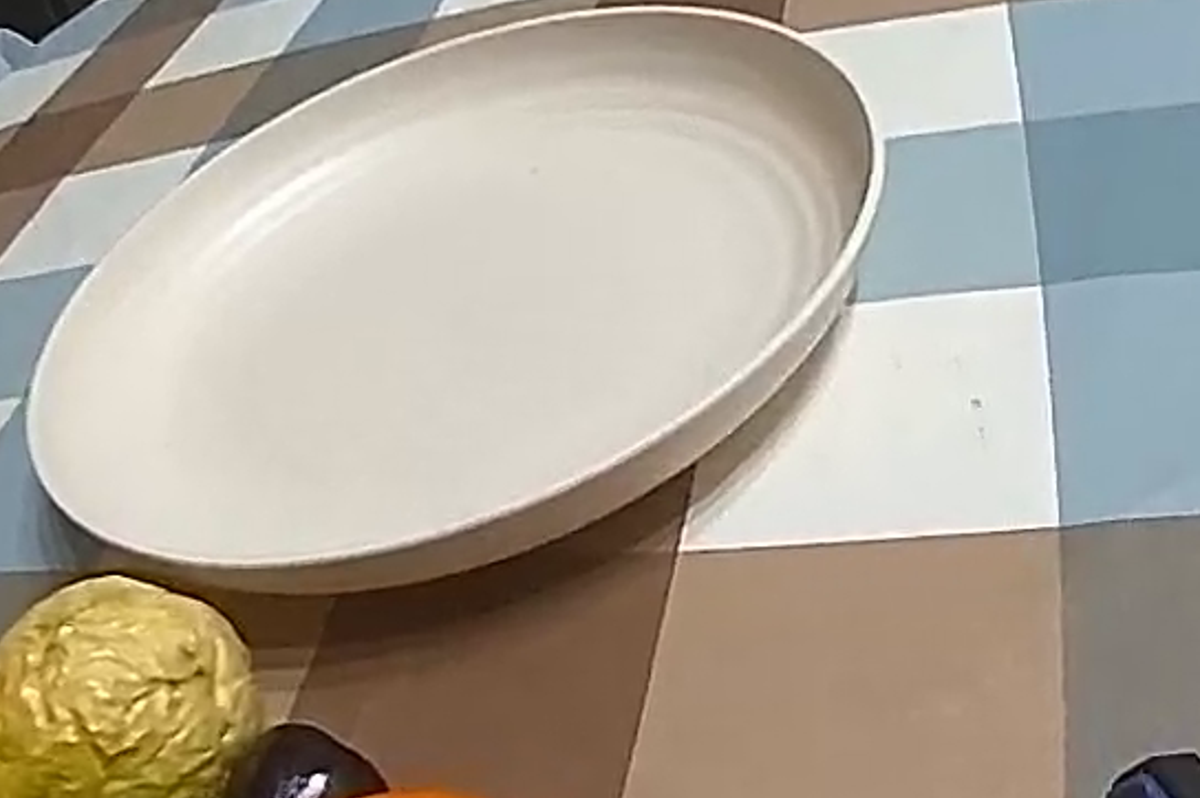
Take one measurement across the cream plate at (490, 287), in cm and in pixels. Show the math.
True size ≈ 19.4 cm
Edges: (46, 488), (873, 121)
Size in pixels = √((873 - 46)² + (488 - 121)²) = 905 px
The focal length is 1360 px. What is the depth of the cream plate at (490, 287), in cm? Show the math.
Depth = focal length · true size / size in pixels = 1360 · 19.4 / 905 = 29.2 cm
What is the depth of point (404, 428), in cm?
28.7
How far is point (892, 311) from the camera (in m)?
0.269
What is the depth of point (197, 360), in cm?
33.3
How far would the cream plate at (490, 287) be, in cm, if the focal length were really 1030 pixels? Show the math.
Depth = focal length · true size / size in pixels = 1030 · 19.4 / 905 = 22.1 cm
